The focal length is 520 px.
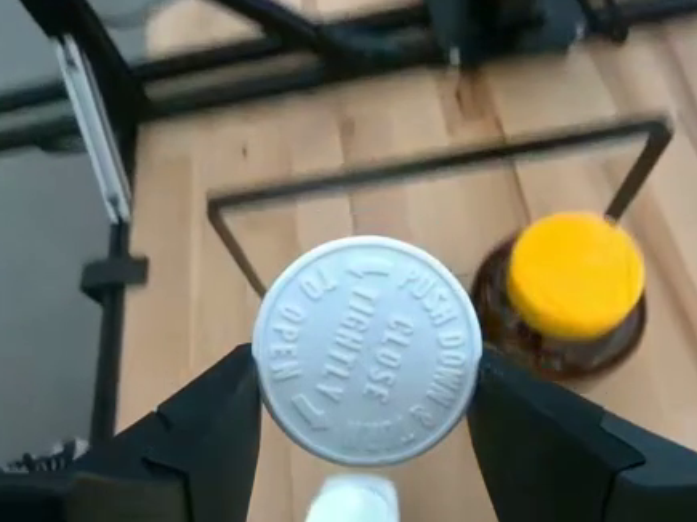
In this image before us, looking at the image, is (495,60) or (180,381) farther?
(495,60)

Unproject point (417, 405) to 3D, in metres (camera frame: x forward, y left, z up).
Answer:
(0.098, -0.013, -0.027)

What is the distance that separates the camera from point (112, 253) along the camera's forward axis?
447mm

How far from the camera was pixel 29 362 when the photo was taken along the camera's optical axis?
52.05 inches

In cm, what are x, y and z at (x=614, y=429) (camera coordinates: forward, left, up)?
(7.1, -3.5, -2.3)

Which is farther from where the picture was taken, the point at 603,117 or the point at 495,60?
the point at 495,60

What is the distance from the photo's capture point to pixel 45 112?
522mm

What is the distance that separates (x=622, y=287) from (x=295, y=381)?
0.488 ft

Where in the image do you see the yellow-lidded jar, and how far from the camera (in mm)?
(577, 281), 198 mm

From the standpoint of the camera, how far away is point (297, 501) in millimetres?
339

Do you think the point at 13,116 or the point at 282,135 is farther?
the point at 13,116

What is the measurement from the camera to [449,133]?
463 mm

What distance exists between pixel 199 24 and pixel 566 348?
0.523 m

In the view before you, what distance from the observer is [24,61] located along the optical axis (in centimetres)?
185.9

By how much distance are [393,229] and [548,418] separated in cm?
35.5

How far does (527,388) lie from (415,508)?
0.792 ft

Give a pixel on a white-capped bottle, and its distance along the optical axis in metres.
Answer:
(369, 370), 0.098 metres

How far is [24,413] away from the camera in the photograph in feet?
4.125

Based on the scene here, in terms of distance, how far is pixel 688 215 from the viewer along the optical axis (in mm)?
401
